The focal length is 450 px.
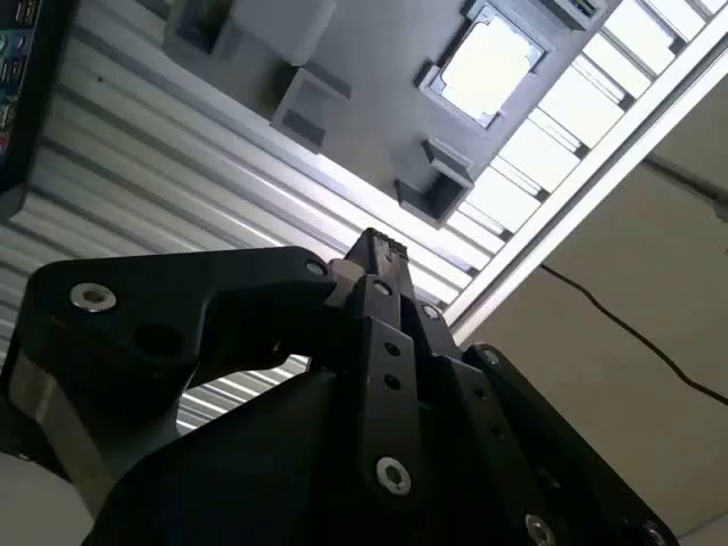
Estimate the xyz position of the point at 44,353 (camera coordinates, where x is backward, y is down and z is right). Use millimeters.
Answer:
(-67, 12, -48)

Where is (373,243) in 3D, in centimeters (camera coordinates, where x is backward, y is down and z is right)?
(-14.9, -0.9, 0.3)

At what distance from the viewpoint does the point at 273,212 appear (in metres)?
0.337

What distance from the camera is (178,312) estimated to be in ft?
0.250

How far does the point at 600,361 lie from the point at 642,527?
1.598m

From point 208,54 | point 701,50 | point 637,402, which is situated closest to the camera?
point 208,54

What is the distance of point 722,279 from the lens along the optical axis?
130.4 cm

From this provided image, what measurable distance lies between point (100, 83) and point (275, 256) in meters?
0.264

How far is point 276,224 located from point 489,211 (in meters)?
0.161

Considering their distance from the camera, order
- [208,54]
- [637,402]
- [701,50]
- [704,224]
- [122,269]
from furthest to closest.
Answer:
[637,402], [704,224], [701,50], [208,54], [122,269]

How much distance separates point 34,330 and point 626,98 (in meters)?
0.345

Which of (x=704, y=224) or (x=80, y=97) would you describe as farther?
(x=704, y=224)

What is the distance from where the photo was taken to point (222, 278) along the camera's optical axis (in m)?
0.090

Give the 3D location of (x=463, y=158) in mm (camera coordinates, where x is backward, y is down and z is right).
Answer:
(-309, -78, 69)

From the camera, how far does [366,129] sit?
29.9 centimetres

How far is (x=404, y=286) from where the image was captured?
0.436 ft

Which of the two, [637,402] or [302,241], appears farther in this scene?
[637,402]

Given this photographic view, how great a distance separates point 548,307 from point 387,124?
3.995ft

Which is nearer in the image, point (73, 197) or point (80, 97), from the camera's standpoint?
point (80, 97)

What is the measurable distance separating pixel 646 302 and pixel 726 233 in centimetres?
27.2

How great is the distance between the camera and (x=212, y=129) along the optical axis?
303mm

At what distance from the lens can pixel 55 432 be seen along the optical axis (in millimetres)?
69

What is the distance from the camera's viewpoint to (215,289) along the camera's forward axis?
86 millimetres
